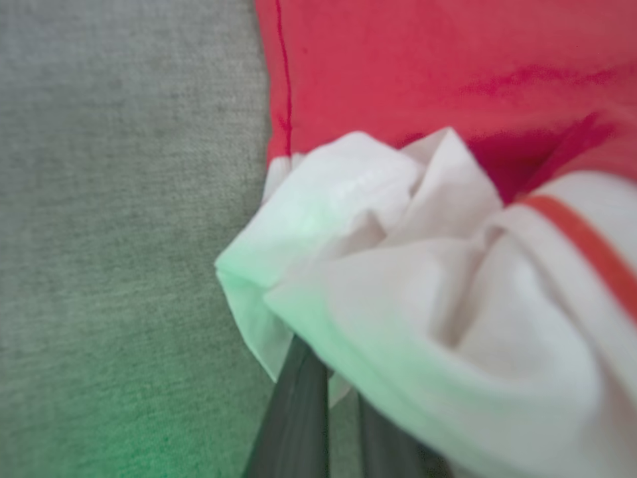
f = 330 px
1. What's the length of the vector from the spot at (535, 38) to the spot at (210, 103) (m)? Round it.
approximately 0.13 m
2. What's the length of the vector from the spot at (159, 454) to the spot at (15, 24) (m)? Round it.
approximately 0.13 m
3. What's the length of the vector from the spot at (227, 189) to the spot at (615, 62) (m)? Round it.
approximately 0.17 m
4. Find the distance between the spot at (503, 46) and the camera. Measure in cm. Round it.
approximately 12 cm
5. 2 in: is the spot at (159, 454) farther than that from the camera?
yes
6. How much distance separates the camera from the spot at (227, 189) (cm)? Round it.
approximately 10 cm
